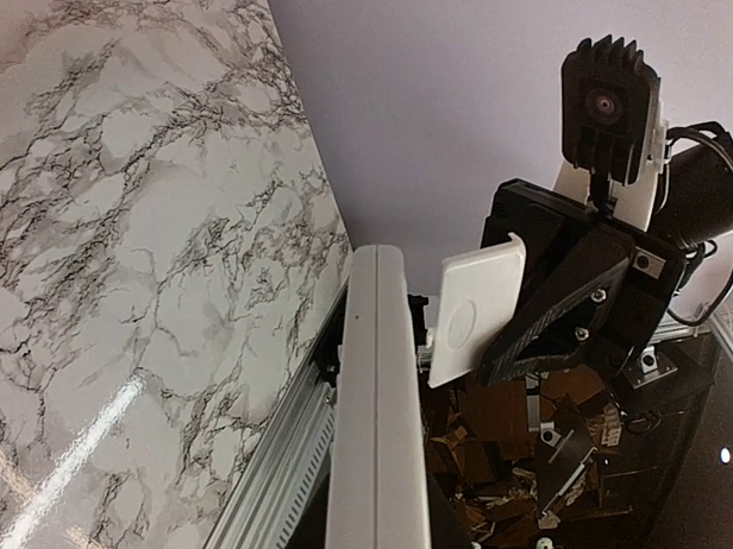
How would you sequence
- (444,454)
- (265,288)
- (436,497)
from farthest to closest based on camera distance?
1. (444,454)
2. (265,288)
3. (436,497)

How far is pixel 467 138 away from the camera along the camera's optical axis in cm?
64.4

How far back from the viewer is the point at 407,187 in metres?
0.71

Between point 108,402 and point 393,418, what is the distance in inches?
10.87

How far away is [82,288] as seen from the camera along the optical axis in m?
0.25

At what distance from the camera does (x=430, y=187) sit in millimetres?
703

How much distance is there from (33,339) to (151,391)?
113mm

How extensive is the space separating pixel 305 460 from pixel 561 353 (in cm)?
41.6

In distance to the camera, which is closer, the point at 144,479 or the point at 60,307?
the point at 60,307

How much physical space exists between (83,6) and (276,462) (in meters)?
0.52

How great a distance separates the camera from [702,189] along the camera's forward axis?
16.2 cm

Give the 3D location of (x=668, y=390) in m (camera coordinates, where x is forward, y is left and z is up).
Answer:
(0.640, -0.618, -0.236)

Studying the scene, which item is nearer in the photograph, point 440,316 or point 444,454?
point 440,316

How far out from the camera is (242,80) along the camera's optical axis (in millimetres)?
476

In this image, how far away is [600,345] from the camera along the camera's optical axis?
166mm

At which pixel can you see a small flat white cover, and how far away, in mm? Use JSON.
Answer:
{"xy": [475, 307], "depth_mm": 120}

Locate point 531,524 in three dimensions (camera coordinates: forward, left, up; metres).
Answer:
(3.143, -1.586, -2.420)

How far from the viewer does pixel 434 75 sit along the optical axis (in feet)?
1.97
